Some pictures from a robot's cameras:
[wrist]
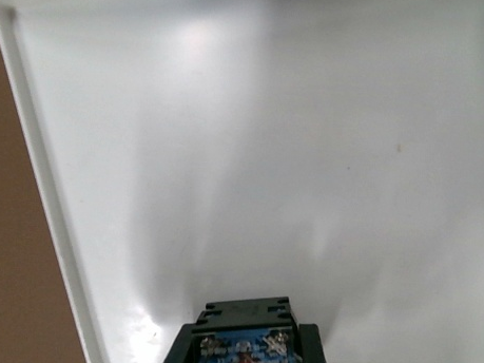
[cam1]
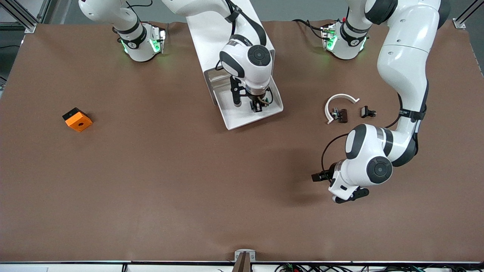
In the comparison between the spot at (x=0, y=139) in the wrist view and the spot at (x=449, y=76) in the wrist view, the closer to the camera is the spot at (x=449, y=76) in the wrist view.
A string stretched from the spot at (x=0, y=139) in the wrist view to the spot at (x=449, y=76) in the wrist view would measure 23.8 cm.
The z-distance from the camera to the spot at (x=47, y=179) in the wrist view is 18.5 cm.
